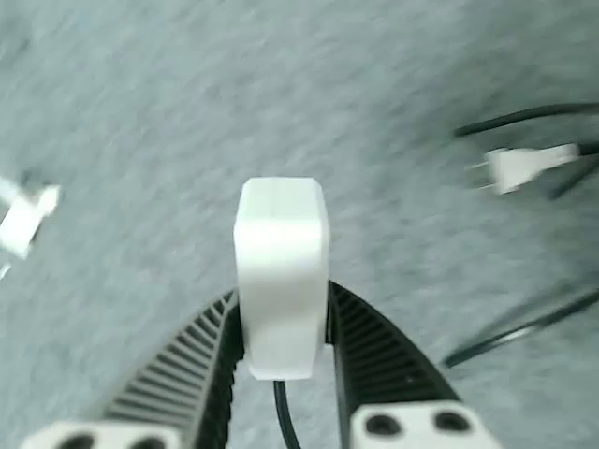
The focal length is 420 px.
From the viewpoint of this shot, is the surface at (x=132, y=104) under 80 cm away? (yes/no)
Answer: yes
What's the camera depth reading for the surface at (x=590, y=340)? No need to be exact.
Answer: 23 cm
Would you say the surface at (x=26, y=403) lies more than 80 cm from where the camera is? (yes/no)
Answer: no
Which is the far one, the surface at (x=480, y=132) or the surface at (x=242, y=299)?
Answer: the surface at (x=480, y=132)
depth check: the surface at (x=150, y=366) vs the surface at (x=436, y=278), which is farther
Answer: the surface at (x=436, y=278)
